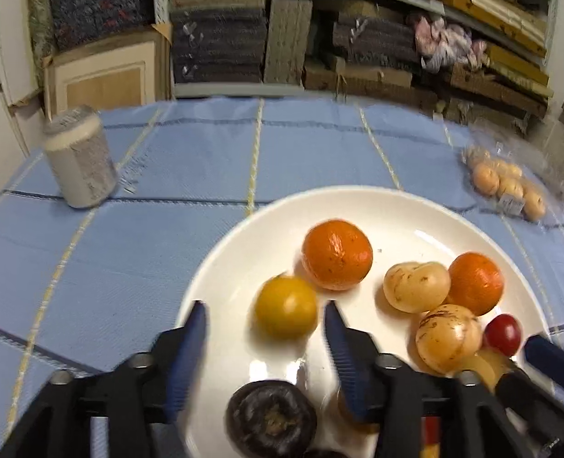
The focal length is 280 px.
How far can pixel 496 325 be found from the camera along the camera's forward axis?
143 mm

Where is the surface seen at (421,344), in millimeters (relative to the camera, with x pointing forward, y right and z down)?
(142, 84, 68)

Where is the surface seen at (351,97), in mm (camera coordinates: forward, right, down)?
(1079, 299, -558)

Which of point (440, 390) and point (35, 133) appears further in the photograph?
point (35, 133)

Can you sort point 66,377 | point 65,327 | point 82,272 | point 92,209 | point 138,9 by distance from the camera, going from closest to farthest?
1. point 66,377
2. point 65,327
3. point 82,272
4. point 92,209
5. point 138,9

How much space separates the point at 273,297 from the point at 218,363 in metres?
0.047

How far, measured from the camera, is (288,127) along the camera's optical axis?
358mm

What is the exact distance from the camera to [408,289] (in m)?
0.154

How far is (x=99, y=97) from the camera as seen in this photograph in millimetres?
899

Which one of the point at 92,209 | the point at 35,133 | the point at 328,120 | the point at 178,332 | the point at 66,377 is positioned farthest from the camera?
the point at 35,133

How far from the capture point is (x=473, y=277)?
0.508ft

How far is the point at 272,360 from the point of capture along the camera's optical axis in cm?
14.9

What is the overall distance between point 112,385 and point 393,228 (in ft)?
0.721

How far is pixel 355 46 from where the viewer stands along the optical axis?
944 millimetres

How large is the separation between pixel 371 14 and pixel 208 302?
1.235 meters

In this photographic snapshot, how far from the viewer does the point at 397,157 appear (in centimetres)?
33.6

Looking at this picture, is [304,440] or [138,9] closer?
[304,440]

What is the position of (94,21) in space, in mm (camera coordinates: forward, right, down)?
(790, -818, -948)

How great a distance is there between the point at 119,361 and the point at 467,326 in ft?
0.694

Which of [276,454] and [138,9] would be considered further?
[138,9]

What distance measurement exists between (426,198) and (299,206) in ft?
0.549

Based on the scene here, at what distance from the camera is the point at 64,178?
200mm

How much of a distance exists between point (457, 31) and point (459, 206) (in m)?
1.146
